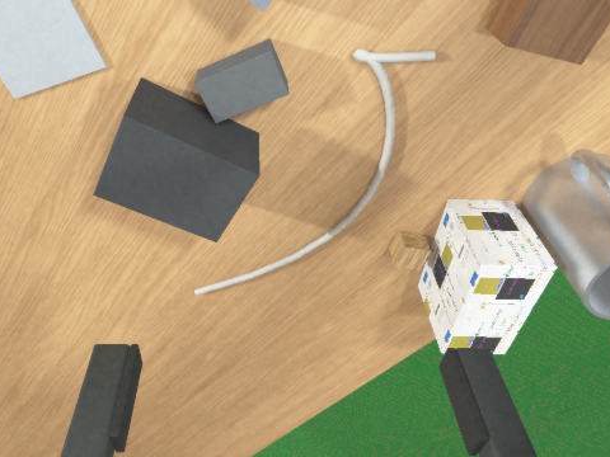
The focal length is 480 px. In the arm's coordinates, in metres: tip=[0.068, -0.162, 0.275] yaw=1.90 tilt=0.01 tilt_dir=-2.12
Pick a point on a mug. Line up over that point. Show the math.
Mug: at (599, 234)
Where the gripper would land: (274, 78)
Offset right in the image ~ 0.211 m
Offset up in the image ~ -0.078 m
Image right, in the arm's axes = (cos(yaw), sin(yaw)) = (cos(1.90), sin(1.90)) = (-0.323, 0.946)
Image up, in the arm's axes = (-sin(yaw), cos(yaw)) = (-0.946, -0.323)
Move = offset right * image right + offset up * image up = 0.211 * (-0.323, 0.946) + (-0.078) * (-0.946, -0.323) = (0.006, 0.225) m
New position = tip + move = (0.068, -0.162) + (0.006, 0.225) = (0.074, 0.063) m
Distance to move = sqrt(0.006**2 + 0.225**2) = 0.225 m
Already lined up (within 0.02 m)? 0.225 >= 0.02, so no
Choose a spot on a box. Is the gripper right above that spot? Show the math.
Box: at (179, 163)
Where the gripper would land: (274, 78)
Offset right in the image ~ -0.058 m
Offset up in the image ~ -0.042 m
Image right, in the arm's axes = (cos(yaw), sin(yaw)) = (cos(1.90), sin(1.90)) = (-0.323, 0.946)
Image up, in the arm's axes = (-sin(yaw), cos(yaw)) = (-0.946, -0.323)
Move = offset right * image right + offset up * image up = -0.058 * (-0.323, 0.946) + (-0.042) * (-0.946, -0.323) = (0.058, -0.041) m
New position = tip + move = (0.068, -0.162) + (0.058, -0.041) = (0.126, -0.203) m
Distance to move = sqrt(0.058**2 + (-0.041)**2) = 0.071 m
Lined up (within 0.02 m)? 0.071 >= 0.02, so no
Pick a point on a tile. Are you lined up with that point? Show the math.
Tile: at (31, 41)
Where the gripper would land: (274, 78)
Offset right in the image ~ -0.154 m
Offset up in the image ~ 0.013 m
Image right, in the arm's axes = (cos(yaw), sin(yaw)) = (cos(1.90), sin(1.90)) = (-0.323, 0.946)
Image up, in the arm's axes = (-sin(yaw), cos(yaw)) = (-0.946, -0.323)
Move = offset right * image right + offset up * image up = -0.154 * (-0.323, 0.946) + 0.013 * (-0.946, -0.323) = (0.037, -0.150) m
New position = tip + move = (0.068, -0.162) + (0.037, -0.150) = (0.105, -0.312) m
Distance to move = sqrt(0.037**2 + (-0.150)**2) = 0.154 m
Lined up (within 0.02 m)? 0.154 >= 0.02, so no
